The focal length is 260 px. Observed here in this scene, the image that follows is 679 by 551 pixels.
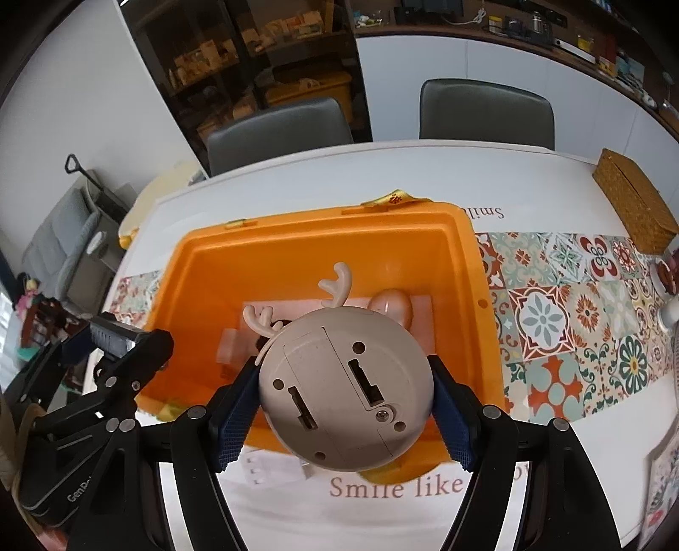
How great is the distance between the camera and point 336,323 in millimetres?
93

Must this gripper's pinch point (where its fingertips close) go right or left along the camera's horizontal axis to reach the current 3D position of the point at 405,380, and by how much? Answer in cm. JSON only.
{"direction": "right", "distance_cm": 2.1}

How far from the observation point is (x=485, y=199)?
0.391 m

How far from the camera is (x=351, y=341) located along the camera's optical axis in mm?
90

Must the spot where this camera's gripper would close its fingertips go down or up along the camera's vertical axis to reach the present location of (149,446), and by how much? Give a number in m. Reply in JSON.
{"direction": "down", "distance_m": 0.017}

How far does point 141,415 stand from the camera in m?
0.305

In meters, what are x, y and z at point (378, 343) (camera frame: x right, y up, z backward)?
(0.012, -0.018, -0.090)

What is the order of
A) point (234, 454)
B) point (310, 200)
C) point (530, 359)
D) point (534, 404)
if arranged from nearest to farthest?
point (234, 454) → point (534, 404) → point (530, 359) → point (310, 200)

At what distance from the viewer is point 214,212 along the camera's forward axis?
20.07 inches

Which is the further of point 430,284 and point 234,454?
point 430,284

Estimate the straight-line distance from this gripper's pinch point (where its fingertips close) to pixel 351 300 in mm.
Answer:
197

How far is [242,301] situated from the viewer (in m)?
0.351

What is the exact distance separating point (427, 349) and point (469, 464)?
0.739ft

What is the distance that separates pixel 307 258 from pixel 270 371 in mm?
179

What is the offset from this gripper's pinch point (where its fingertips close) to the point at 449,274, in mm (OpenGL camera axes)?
(87, 52, -77)

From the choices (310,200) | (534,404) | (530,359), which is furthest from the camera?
(310,200)

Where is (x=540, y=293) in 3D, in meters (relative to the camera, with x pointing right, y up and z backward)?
(0.275, -0.002, -0.292)

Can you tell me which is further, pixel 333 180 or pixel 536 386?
pixel 333 180

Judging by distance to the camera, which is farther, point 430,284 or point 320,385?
point 430,284

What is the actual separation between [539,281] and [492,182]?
22.2 cm

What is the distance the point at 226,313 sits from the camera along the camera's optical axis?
1.053 ft

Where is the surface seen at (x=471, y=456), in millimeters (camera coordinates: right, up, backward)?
(39, -50, -61)

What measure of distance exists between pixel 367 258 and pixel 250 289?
0.532 ft

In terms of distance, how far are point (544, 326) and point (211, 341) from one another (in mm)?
426

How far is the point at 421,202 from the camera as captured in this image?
0.208 meters

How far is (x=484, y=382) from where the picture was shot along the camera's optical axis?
0.435 feet
